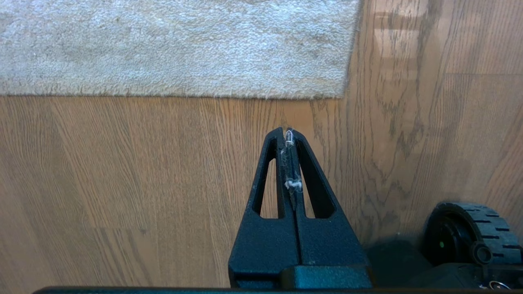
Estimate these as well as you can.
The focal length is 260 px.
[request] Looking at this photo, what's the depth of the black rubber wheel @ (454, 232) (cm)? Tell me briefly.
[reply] About 42.7 centimeters.
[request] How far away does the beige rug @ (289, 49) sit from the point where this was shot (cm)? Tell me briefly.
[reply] Roughly 37.8 centimeters.
